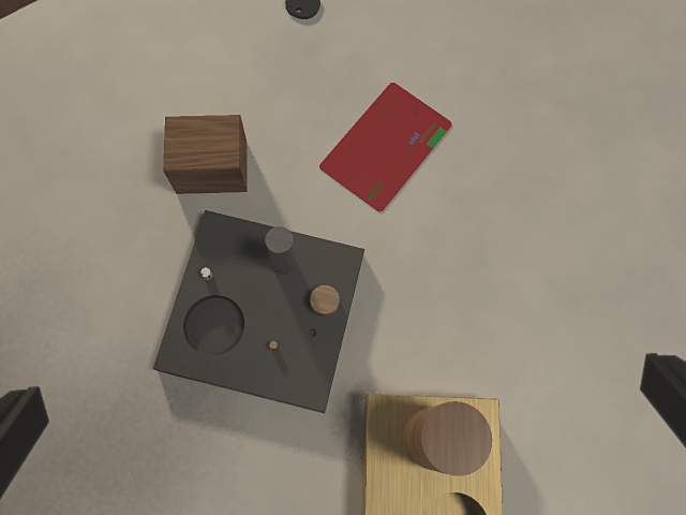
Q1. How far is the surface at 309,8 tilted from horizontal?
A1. 1 degree

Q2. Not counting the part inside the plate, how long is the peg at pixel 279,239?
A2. 48mm

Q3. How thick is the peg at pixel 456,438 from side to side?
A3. 34mm

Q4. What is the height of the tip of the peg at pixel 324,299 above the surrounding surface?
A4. 10mm

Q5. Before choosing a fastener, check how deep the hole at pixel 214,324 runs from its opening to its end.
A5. 8mm

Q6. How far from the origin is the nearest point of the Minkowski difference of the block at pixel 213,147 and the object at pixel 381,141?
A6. 49mm

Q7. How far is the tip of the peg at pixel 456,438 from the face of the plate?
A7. 63mm

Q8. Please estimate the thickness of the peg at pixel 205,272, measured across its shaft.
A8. 6mm

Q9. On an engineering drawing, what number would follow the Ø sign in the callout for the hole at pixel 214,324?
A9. 37mm

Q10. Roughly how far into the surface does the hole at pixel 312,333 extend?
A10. 3mm

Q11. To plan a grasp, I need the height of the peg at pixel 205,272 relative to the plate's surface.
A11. 8mm

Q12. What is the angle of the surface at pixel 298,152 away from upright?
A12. 90 degrees

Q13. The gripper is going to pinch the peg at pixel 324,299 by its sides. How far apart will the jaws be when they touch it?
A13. 18mm

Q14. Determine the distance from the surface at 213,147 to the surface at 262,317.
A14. 109mm

